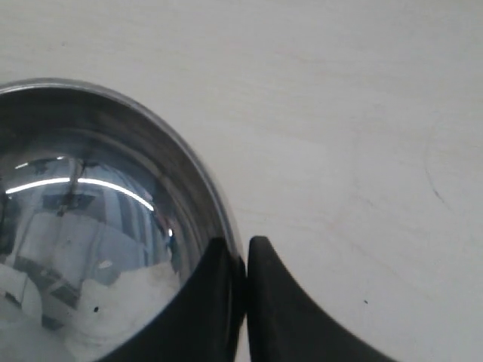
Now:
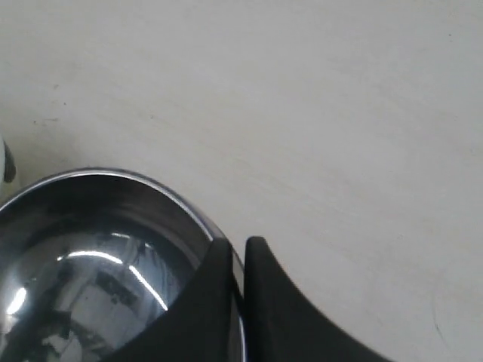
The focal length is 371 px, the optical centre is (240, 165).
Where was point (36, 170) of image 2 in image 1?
out of view
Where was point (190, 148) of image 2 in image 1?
[110, 55]
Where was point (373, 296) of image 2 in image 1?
[358, 169]
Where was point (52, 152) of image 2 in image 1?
out of view
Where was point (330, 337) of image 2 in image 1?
on the gripper
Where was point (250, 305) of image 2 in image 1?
on the gripper
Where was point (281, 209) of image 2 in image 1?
[233, 99]
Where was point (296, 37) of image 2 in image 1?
out of view
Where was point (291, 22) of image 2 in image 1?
out of view
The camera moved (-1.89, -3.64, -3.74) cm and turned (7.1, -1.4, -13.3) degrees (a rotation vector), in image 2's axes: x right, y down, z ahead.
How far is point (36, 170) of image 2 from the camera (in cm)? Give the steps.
In image 1: out of view, so can't triangulate
Depth by eye ≈ 25.0 cm
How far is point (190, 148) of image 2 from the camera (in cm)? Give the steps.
In image 1: (110, 55)
Lens distortion: small
Corrected for the turn = (110, 55) rotated by (-7.1, 1.4, 13.3) degrees = (146, 79)
Disparity in y = 79 - 148 = -69 px
Pixels from centre = 79 - 165 = -86 px
Depth = (focal length × move down - pixels from centre × move ahead) / disparity = (371 × (-3.64) - (-86) × (-3.74)) / (-69) = (-1350.44 - 321.64) / (-69) = -1672.08 / (-69) = 24.2 cm
